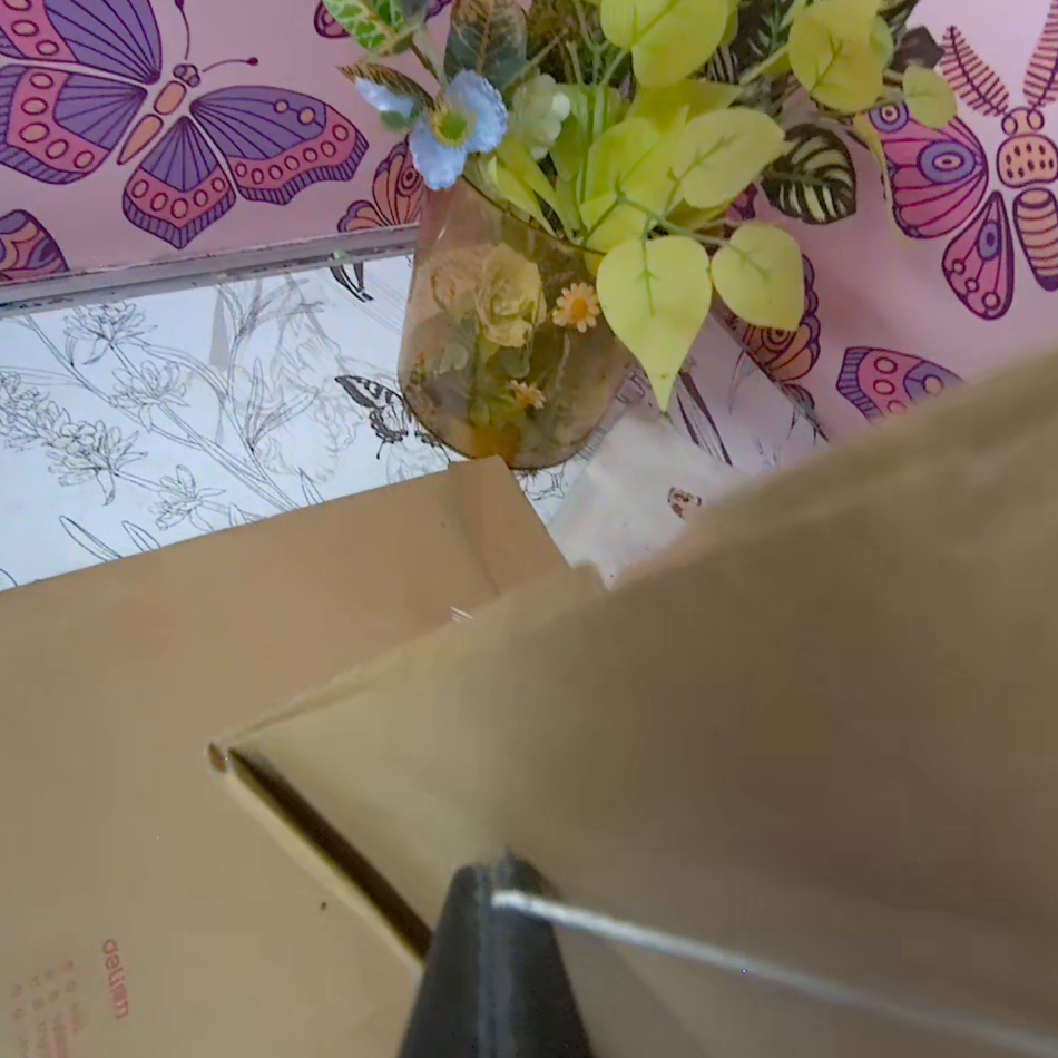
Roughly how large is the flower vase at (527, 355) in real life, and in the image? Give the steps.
Real span ≈ 13.7 cm
Edges: (411, 288), (611, 404)
Apparent span = √((611 - 411)² + (404 - 288)²) = 231 px
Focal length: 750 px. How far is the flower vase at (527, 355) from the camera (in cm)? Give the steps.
Depth = focal length × real span / apparent span = 750 × 13.7 / 231 = 44.5 cm
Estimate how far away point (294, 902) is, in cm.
30.2
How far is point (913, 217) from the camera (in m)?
0.530
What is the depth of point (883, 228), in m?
0.548
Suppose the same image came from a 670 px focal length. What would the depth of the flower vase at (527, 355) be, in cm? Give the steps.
Depth = focal length × real span / apparent span = 670 × 13.7 / 231 = 39.7 cm
